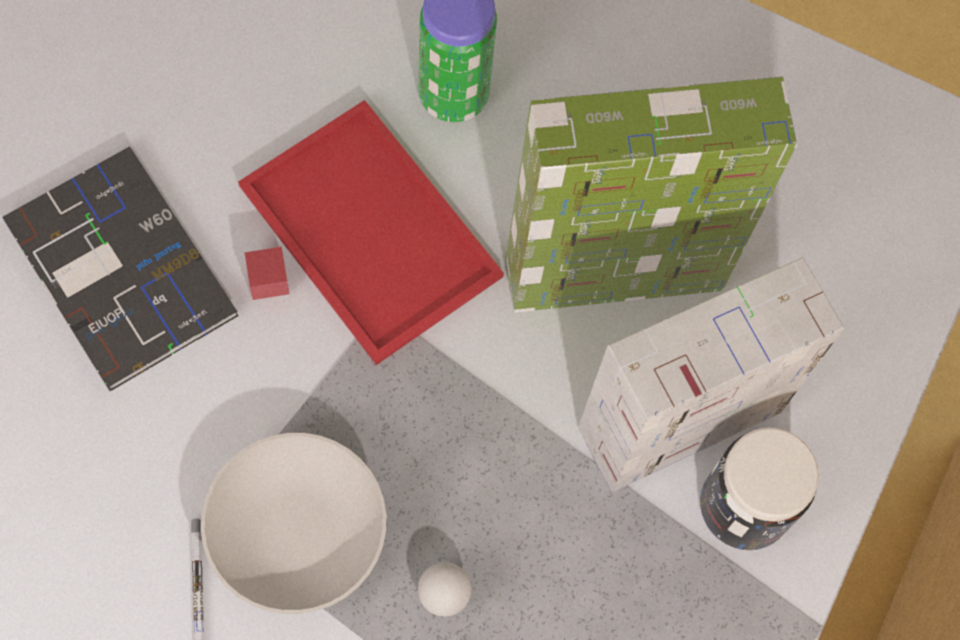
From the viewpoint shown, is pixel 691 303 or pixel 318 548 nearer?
pixel 318 548

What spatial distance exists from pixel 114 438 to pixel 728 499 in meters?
0.509

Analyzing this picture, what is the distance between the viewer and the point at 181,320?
1.434 metres

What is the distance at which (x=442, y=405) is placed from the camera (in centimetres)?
143.0

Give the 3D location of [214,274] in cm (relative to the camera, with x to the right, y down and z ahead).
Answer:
(-23.0, -3.9, 146.3)

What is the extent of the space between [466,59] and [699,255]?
253 millimetres

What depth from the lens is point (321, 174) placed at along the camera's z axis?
4.900ft

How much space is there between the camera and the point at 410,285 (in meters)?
1.462

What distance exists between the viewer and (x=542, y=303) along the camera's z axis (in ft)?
4.755

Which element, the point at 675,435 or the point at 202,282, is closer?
the point at 675,435

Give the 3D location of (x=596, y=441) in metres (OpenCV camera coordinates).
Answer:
(0.095, 0.099, 1.384)

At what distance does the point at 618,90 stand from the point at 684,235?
9.77 inches

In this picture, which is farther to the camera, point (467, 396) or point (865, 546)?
point (865, 546)

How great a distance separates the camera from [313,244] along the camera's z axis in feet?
4.825

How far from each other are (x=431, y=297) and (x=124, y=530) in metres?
0.323

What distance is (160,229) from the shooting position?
57.53 inches

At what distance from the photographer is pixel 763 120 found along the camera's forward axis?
3.952 ft

